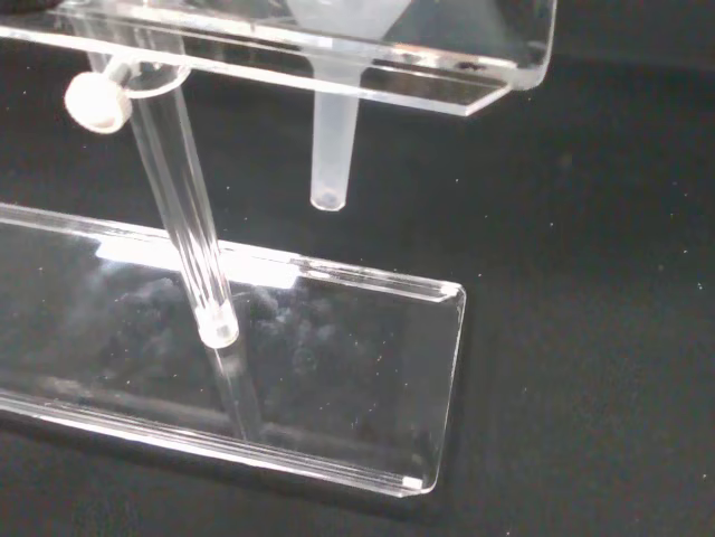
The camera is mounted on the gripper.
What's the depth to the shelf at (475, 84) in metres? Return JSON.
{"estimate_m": 0.119}
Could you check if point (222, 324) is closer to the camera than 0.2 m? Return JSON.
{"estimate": false}
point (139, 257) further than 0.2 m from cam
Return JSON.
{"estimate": true}
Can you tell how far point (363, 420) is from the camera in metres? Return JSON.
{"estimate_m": 0.267}
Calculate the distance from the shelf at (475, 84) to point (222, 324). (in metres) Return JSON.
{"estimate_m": 0.181}
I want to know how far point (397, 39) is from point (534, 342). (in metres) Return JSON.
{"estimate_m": 0.199}
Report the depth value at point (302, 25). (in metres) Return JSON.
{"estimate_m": 0.122}
